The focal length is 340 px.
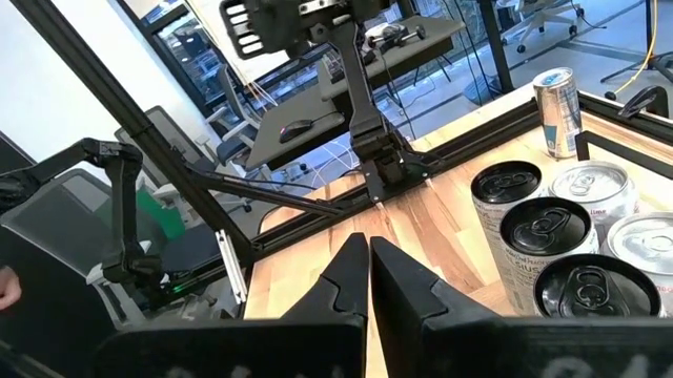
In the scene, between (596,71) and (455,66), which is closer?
(596,71)

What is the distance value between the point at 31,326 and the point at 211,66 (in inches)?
99.35

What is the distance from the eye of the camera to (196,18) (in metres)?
2.952

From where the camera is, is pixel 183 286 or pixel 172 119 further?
pixel 172 119

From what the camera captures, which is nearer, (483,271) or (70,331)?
(483,271)

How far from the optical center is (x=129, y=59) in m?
3.046

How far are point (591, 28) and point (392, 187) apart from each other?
3.175 metres

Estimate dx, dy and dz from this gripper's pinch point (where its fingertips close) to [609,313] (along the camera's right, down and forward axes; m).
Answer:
(0.122, 0.043, 0.058)

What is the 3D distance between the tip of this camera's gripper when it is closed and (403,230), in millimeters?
506

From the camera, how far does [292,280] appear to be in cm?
63.9

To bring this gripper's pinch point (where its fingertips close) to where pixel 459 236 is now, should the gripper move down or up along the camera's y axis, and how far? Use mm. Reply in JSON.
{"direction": "down", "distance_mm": 56}

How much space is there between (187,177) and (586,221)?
24.41 inches

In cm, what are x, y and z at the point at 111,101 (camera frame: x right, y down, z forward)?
(-38.6, -14.7, 56.3)

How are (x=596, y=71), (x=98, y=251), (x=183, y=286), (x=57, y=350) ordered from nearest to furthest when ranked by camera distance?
1. (x=183, y=286)
2. (x=98, y=251)
3. (x=57, y=350)
4. (x=596, y=71)

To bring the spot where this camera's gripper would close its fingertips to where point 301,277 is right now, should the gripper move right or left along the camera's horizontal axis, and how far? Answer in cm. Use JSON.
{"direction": "left", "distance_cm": 8.8}

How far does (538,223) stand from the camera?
0.757 feet

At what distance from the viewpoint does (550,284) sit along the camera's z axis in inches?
7.63

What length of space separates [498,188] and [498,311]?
159mm

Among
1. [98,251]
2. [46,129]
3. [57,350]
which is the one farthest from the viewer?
[46,129]

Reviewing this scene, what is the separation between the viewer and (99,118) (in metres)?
2.974

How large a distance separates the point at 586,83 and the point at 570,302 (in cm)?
266.5

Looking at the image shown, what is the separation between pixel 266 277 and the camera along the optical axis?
68.6cm

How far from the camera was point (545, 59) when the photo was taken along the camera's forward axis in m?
2.784

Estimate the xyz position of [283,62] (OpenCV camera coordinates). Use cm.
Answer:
(-54.9, -116.6, 312.2)

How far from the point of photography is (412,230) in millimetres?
591

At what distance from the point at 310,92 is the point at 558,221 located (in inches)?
52.55

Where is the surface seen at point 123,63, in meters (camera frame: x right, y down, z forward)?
(-1.957, -1.121, 3.004)
